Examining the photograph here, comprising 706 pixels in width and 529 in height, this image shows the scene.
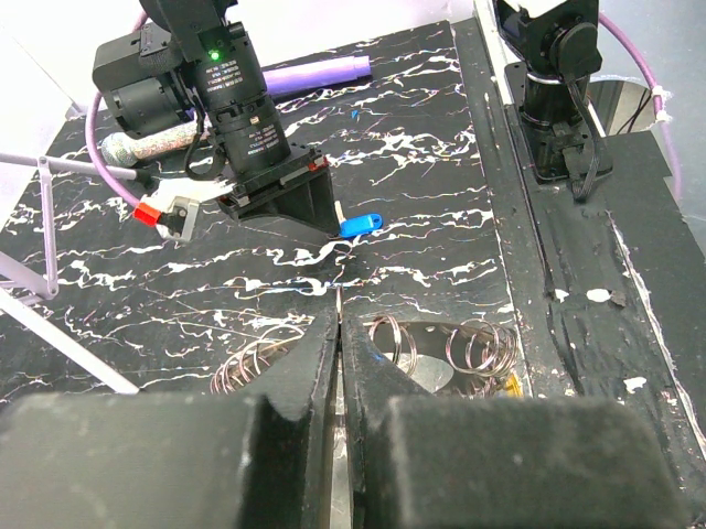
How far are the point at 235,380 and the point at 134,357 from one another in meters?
0.131

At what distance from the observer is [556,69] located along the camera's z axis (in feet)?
1.265

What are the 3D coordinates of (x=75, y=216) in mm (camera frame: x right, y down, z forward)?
(-390, -75, 619)

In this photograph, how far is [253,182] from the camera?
0.358m

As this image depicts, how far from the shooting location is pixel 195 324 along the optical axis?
0.454 meters

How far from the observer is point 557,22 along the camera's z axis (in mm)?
359

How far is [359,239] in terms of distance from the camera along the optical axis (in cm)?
45.7

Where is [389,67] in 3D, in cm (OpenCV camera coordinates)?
(6.4, -28.4, 60.9)

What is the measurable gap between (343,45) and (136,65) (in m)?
0.442

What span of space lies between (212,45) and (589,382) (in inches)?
14.66

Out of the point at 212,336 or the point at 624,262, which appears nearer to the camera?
the point at 624,262

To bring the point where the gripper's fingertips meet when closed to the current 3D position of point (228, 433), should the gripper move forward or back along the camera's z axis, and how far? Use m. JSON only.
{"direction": "back", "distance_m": 0.112}

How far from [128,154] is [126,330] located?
0.280 metres

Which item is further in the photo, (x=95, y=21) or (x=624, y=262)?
(x=95, y=21)

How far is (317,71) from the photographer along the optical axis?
0.606 metres

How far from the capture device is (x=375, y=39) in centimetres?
66.0

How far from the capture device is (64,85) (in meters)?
0.791

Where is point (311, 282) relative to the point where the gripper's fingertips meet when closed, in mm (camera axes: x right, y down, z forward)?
(-32, -3, 293)

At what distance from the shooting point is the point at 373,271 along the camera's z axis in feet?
1.413

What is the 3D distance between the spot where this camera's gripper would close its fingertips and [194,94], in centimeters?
26.3

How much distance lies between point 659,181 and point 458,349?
9.89 inches

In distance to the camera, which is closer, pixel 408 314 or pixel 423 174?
pixel 408 314

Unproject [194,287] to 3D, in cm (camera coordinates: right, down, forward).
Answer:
(-16.8, 2.1, 48.3)

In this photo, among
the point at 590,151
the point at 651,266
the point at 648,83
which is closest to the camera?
the point at 651,266

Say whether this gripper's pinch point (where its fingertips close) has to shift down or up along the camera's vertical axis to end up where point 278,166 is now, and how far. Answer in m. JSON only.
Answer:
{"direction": "up", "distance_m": 0.103}

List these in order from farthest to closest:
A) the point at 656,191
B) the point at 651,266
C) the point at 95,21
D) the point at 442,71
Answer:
the point at 95,21 → the point at 442,71 → the point at 656,191 → the point at 651,266

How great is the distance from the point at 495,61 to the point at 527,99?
0.466 feet
